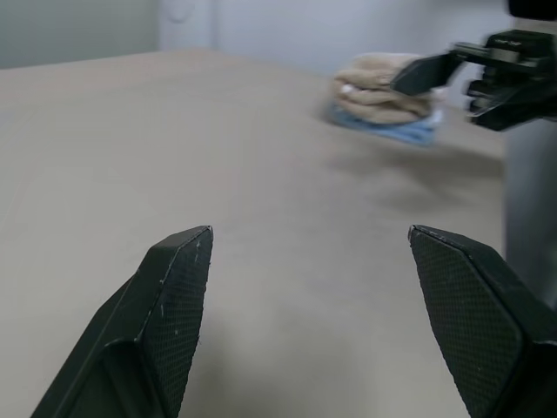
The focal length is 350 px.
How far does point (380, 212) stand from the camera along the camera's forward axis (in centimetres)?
30.2

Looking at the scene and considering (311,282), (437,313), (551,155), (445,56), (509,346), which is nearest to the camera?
(509,346)

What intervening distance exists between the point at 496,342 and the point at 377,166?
0.340m

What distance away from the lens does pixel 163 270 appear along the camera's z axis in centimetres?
7.1

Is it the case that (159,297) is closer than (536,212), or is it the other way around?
(159,297)

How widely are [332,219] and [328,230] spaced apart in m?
0.016

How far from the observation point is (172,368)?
69 mm

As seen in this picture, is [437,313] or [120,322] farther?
[437,313]

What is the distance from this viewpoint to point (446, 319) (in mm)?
82

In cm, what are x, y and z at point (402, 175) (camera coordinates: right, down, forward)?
(13.5, -3.8, 37.2)

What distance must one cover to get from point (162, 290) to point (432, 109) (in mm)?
504

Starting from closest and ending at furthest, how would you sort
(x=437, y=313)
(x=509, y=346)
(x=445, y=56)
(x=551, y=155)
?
(x=509, y=346), (x=437, y=313), (x=445, y=56), (x=551, y=155)

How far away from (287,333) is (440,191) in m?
0.249

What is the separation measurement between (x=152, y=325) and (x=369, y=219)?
0.821ft

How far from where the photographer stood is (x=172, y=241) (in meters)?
0.084

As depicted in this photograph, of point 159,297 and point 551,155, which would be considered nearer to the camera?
point 159,297

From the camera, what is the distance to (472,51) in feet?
0.893

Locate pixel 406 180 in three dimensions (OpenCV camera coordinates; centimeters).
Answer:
(13.5, -3.1, 36.2)

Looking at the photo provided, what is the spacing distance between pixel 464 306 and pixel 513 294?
1.2cm

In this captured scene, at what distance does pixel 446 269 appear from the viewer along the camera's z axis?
0.082 m

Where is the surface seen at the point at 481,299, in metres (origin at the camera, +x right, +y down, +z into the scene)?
(0.040, 0.018, 0.067)

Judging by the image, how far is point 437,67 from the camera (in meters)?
0.294

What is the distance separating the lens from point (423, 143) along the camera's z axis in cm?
46.9
